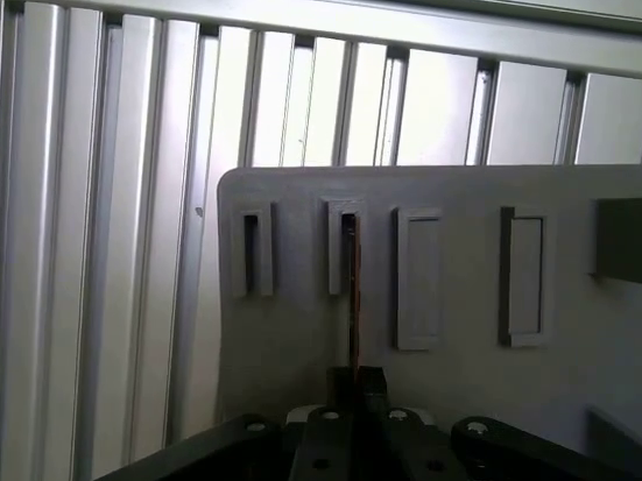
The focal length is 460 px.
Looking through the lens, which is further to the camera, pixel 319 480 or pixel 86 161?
pixel 86 161

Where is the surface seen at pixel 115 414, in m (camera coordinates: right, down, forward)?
(-0.091, 0.077, 0.198)

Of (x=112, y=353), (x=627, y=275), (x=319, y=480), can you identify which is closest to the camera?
(x=319, y=480)

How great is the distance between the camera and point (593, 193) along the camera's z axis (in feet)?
0.641

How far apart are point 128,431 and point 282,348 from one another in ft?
0.263

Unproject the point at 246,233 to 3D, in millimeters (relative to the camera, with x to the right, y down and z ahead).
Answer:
(-28, -3, 174)

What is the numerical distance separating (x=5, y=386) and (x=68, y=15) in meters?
0.160

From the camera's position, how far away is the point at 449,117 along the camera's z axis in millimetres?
197

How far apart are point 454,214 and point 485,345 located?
0.189 feet

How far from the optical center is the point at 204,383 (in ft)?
0.652

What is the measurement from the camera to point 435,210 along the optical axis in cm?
18.9

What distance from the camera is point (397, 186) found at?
7.47 inches

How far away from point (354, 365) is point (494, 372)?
0.069 m

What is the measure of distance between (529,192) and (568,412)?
99 millimetres

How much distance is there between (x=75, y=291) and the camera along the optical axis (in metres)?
0.195

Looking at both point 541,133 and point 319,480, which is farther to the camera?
point 541,133

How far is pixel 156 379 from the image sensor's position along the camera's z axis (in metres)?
0.198

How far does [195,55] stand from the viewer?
19.3cm

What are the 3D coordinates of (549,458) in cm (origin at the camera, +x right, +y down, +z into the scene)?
(5.0, 4.8, 9.8)

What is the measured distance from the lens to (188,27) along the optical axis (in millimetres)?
192

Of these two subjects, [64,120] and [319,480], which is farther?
[64,120]

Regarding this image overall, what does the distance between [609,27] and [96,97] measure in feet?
0.729

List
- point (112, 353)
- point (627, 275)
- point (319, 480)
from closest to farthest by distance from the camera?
1. point (319, 480)
2. point (627, 275)
3. point (112, 353)
